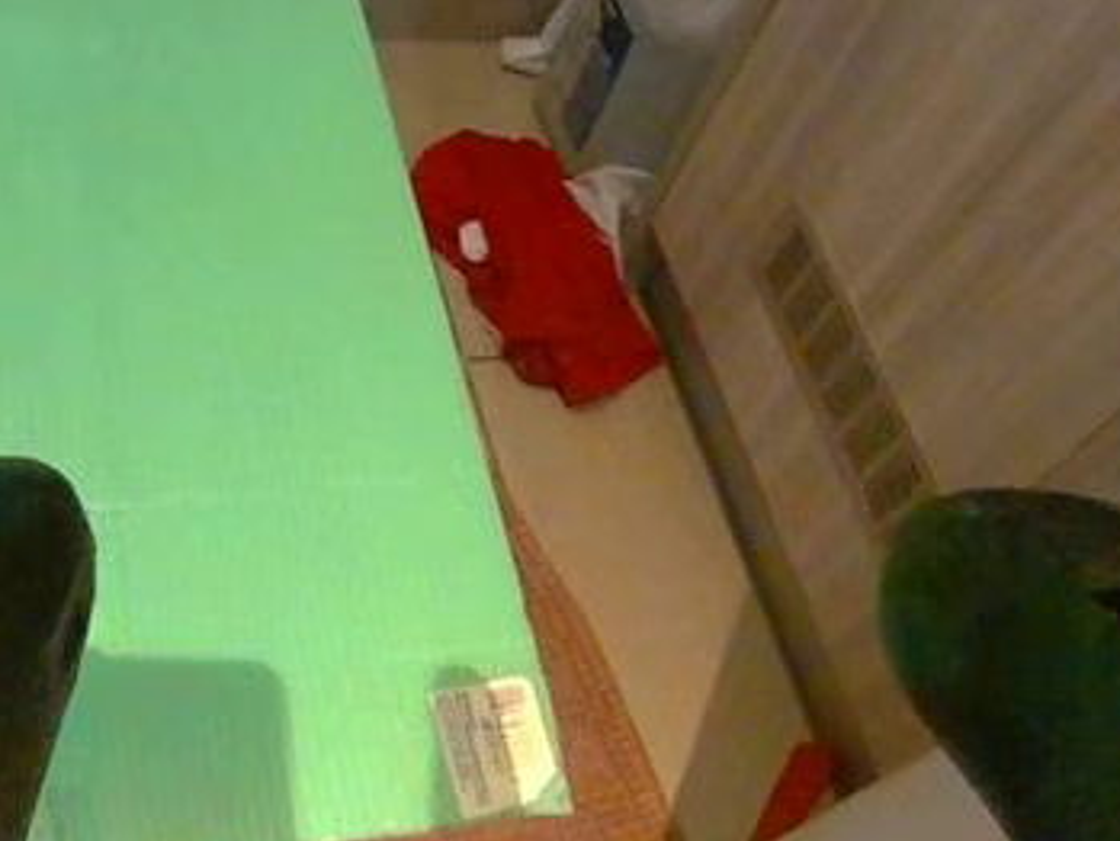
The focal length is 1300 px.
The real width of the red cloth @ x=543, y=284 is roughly 11.5 cm.
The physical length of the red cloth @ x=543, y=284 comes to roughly 24.3 cm.
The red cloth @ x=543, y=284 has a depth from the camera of 97.8 cm.
